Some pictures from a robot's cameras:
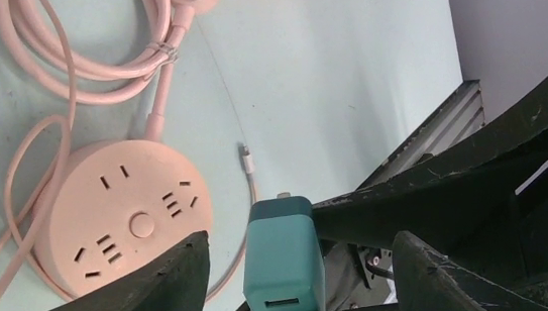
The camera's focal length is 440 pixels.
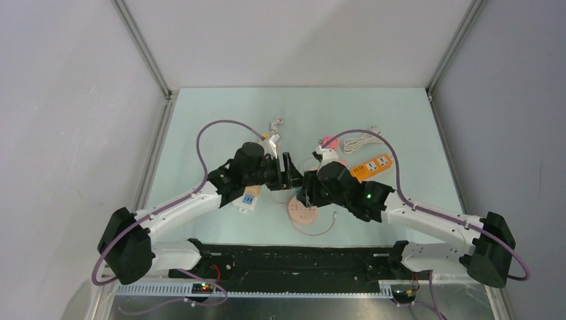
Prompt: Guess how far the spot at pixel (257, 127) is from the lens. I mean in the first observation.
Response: 36 cm

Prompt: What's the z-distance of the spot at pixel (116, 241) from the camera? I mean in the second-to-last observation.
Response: 25 cm

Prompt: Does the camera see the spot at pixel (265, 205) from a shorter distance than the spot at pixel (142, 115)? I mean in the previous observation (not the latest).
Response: yes

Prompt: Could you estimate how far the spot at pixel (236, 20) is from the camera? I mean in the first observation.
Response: 34 cm

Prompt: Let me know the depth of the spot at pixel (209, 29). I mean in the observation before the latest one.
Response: 33 cm

